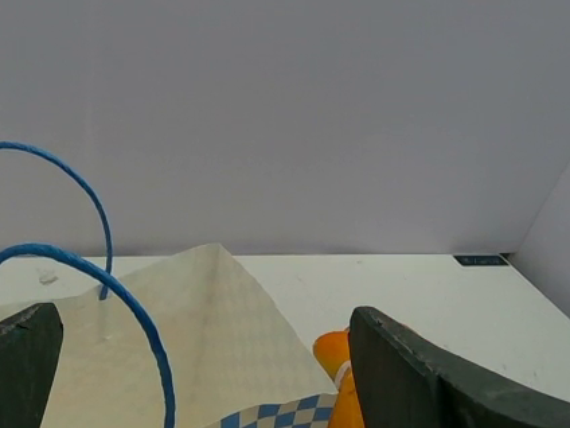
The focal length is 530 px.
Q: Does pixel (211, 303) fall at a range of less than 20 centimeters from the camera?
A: No.
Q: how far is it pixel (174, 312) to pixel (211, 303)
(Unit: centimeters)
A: 3 centimeters.
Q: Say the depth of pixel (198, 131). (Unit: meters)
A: 0.73 meters.
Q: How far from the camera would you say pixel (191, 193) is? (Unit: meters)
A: 0.77 meters.
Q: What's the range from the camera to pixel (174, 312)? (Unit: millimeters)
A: 383 millimeters.
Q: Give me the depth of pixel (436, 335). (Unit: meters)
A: 0.80 meters.
